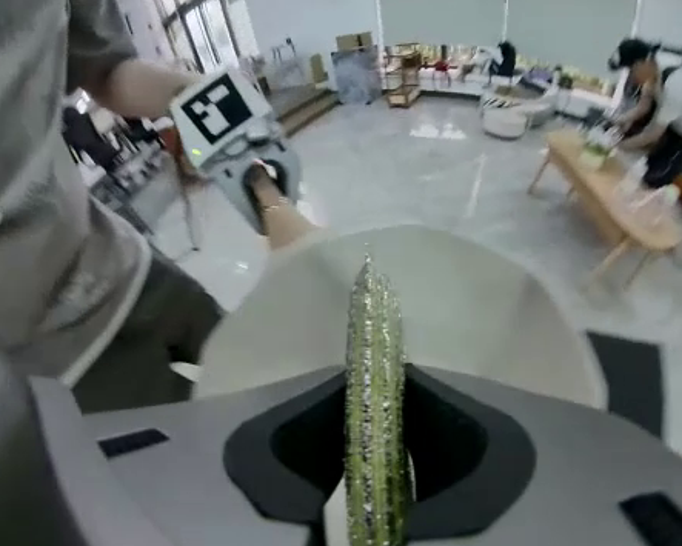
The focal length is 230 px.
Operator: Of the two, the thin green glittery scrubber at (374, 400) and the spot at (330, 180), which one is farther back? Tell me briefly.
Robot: The spot at (330, 180).
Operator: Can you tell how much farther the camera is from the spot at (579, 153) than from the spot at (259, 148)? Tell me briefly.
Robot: About 54.0 cm.
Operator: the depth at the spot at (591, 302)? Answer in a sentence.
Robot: I'd estimate 84.0 cm.
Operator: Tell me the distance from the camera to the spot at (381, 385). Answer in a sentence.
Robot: It's roughly 7.6 cm from the lens.
